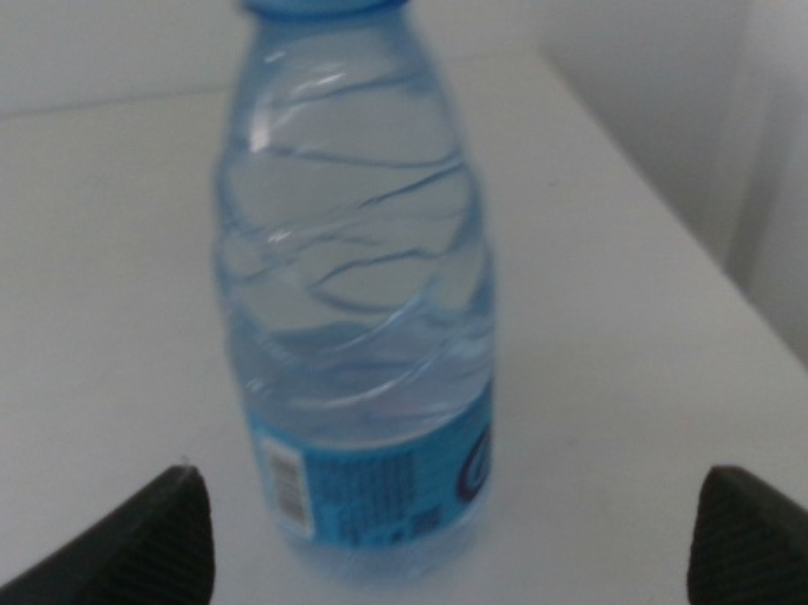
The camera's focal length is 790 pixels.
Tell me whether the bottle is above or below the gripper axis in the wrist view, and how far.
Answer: up by 0.9 cm
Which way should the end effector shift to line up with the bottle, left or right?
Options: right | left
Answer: left
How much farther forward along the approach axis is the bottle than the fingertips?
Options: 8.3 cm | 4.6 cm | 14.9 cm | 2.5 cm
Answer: 4.6 cm
